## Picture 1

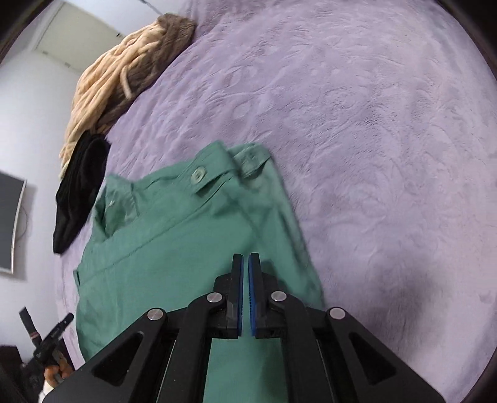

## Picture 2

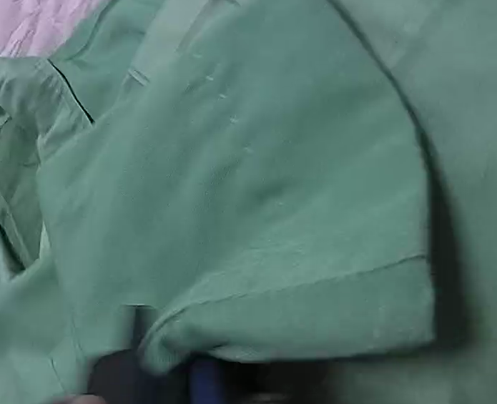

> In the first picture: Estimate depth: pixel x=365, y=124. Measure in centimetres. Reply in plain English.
I'd say 12.5cm.
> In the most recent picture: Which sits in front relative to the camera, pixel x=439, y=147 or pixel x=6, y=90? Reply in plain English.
Should be pixel x=439, y=147.
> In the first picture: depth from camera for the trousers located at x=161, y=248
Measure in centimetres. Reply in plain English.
Looks like 17.1cm.
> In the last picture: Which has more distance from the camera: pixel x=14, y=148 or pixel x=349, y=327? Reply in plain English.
pixel x=14, y=148
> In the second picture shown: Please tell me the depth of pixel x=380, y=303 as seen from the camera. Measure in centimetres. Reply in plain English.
It's 9.0cm away.
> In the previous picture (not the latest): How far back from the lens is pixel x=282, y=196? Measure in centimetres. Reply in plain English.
Roughly 14.3cm from the viewpoint.
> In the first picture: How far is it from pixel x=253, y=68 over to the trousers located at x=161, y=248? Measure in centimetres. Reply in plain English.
About 26.0cm apart.
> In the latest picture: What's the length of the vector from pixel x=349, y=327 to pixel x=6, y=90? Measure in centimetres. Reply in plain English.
Estimated: 22.3cm.
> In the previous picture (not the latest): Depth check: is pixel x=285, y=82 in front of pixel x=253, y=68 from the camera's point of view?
Yep.
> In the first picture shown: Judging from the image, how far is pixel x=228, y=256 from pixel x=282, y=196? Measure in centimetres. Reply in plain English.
That's roughly 6.2cm.
